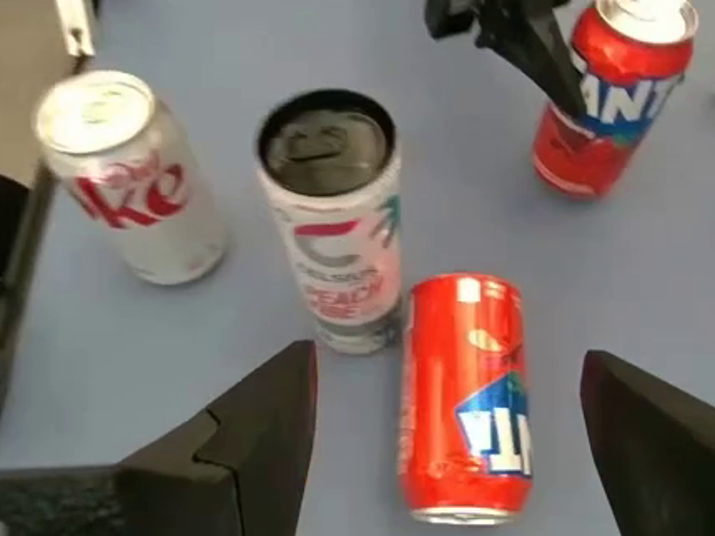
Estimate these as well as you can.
Q: If the camera image were flipped horizontally, on which side of the red soda can at (464, 420) would the Diet Coke can at (118, 155) appear, right or left?
A: Right
Q: Suppose someone at the camera is told the red soda can at (464, 420) is leftward of the Diet Coke can at (118, 155). Were they told the truth?
A: No
